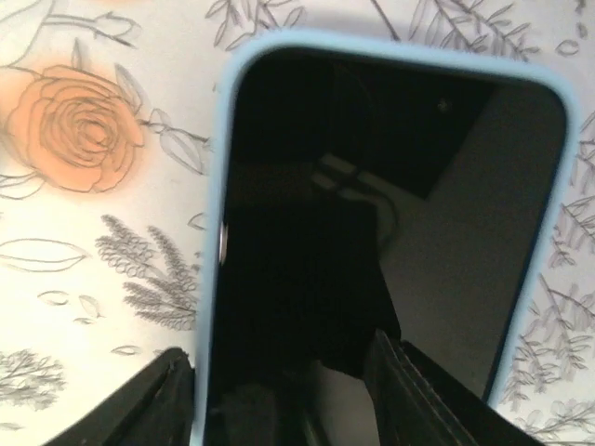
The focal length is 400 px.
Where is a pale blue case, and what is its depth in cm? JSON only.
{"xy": [324, 41], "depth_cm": 8.4}
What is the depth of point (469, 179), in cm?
9.3
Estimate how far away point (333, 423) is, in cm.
10.8
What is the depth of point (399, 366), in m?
0.078
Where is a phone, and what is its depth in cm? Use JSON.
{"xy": [396, 146], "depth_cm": 9.0}
